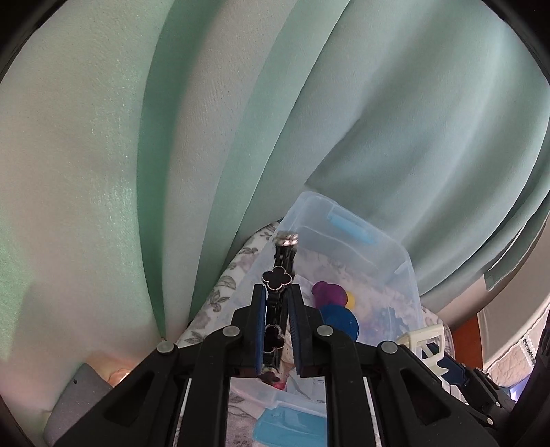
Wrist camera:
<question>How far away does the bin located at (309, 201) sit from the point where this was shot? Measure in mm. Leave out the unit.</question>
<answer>295</answer>
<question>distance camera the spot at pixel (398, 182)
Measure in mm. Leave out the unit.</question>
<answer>278</answer>
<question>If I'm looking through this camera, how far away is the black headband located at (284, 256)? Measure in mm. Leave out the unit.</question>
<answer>120</answer>
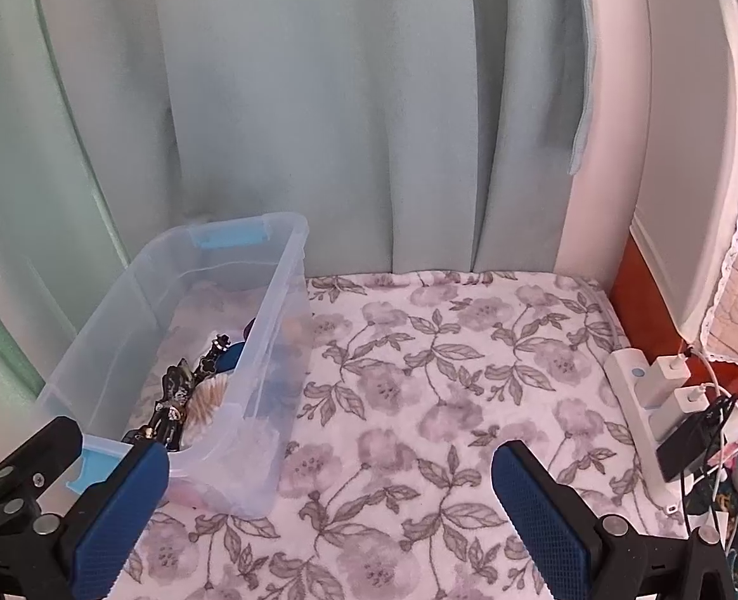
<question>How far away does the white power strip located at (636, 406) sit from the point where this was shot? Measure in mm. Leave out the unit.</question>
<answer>329</answer>
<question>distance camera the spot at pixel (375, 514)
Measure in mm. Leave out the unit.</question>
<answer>317</answer>
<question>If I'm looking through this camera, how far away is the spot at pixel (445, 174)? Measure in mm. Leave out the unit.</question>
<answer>423</answer>
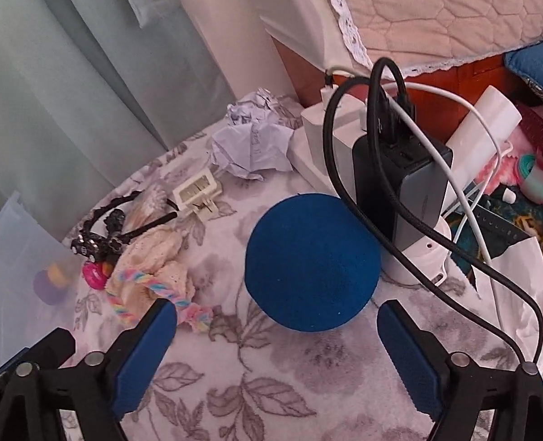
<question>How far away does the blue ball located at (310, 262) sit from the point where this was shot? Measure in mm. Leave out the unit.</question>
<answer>147</answer>
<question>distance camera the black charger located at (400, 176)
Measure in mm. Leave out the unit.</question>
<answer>112</answer>
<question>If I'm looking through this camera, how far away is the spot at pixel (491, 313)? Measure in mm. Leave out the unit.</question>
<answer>133</answer>
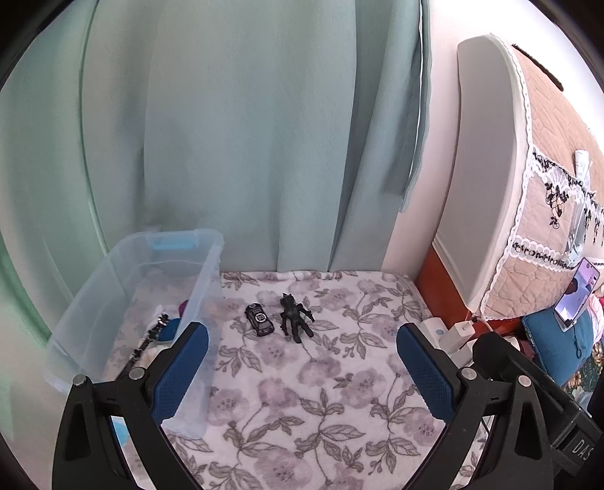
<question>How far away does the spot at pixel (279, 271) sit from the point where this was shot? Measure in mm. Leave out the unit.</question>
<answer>497</answer>
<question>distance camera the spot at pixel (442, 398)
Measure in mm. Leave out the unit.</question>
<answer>61</answer>
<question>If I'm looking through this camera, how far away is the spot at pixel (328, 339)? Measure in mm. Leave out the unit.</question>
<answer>383</answer>
